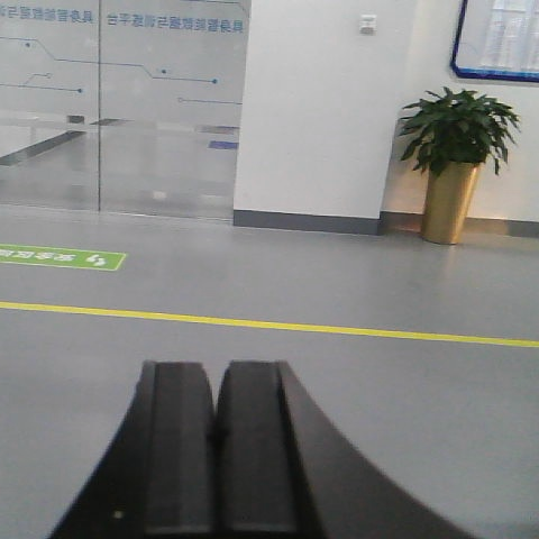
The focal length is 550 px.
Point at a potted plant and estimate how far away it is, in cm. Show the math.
Pixel: (458, 129)
Edges: (422, 235), (469, 91)
Span in pixels = √((469 - 422)² + (235 - 91)²) = 151 px
Actual span ≈ 92.0 cm
Distance from the camera = focal length × actual span / span in pixels = 550 × 92.0 / 151 = 335.1 cm
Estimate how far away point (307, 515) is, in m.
0.07
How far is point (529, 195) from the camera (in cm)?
376.9
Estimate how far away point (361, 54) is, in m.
3.34
